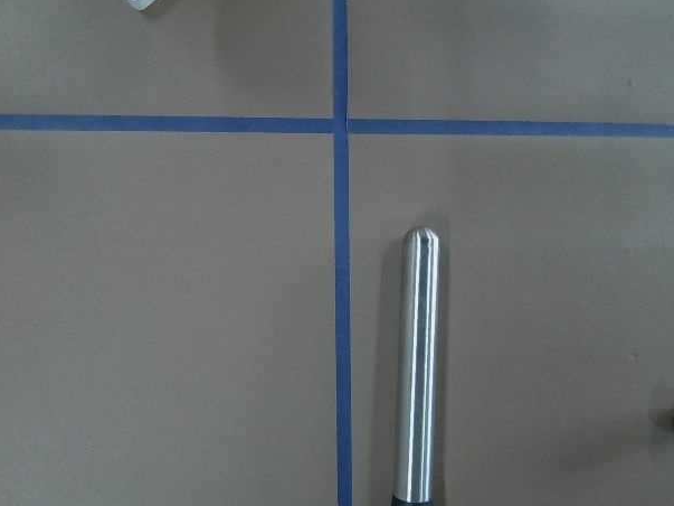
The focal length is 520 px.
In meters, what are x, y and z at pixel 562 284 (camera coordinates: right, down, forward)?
(0.155, 0.022, 0.359)

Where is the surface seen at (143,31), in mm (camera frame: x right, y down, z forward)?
(-122, -140, 328)

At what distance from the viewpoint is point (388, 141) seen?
1.132ft

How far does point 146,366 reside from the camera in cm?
33.1

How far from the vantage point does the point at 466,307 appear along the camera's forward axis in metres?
0.352

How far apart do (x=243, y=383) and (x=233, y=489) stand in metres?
0.069

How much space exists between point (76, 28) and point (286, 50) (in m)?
0.132

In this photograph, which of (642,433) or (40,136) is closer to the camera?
(40,136)

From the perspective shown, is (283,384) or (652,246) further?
(652,246)

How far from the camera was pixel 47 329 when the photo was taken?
0.324 meters

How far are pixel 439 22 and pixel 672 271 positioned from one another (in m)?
0.238

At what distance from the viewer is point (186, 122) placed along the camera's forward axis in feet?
1.087

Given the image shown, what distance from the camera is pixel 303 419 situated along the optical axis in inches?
13.43

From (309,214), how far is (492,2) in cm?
19.0

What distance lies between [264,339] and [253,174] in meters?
0.108

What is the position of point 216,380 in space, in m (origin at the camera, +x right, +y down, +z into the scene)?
(-0.078, 0.082, 0.335)

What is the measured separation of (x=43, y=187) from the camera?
323mm

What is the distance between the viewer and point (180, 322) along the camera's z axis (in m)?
0.332

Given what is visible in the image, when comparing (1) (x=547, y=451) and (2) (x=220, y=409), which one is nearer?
(2) (x=220, y=409)

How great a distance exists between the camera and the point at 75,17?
12.75 inches

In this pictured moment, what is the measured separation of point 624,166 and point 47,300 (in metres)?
0.393
